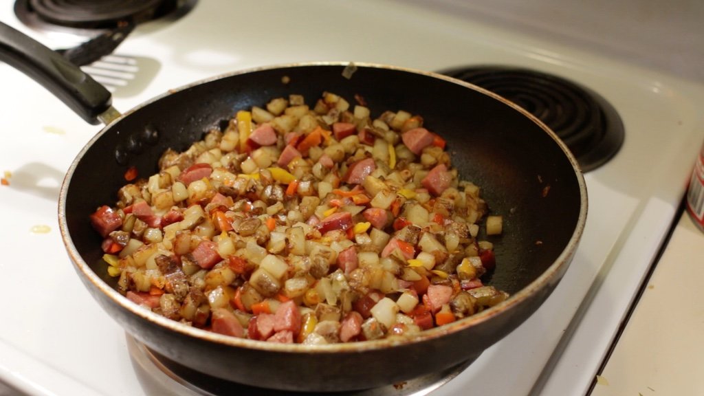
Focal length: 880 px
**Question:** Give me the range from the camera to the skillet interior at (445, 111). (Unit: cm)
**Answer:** 60.8 cm.

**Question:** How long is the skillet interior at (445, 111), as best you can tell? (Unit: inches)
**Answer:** 13.1 in.

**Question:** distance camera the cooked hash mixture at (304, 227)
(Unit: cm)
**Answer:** 53.5 cm.

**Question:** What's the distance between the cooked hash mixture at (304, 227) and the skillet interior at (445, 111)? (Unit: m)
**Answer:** 0.142 m.

